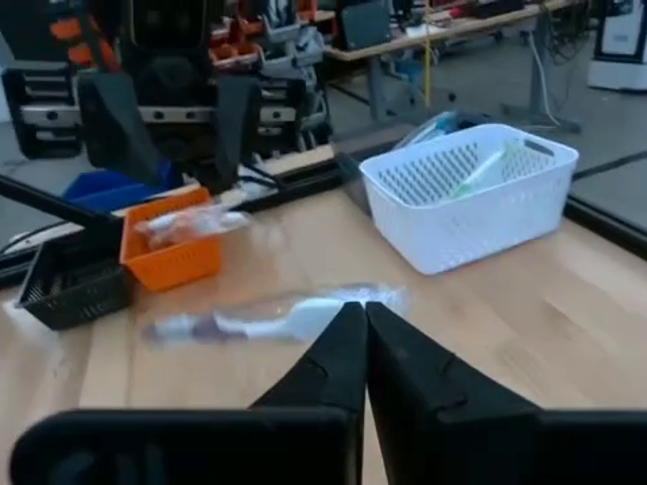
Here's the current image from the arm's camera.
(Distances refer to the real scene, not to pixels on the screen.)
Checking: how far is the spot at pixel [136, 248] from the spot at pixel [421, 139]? Roughly 16.3 inches
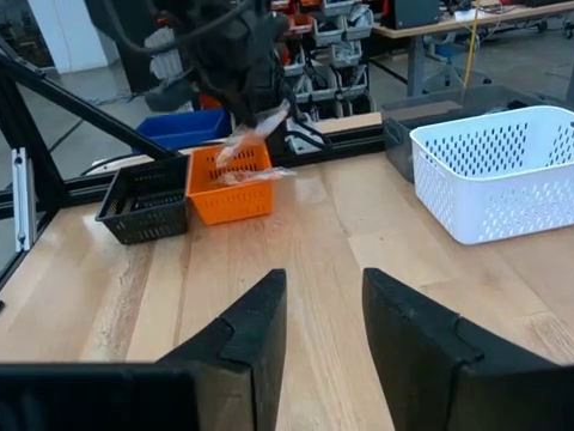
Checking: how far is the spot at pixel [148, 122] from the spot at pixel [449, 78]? Roughly 100.3 inches
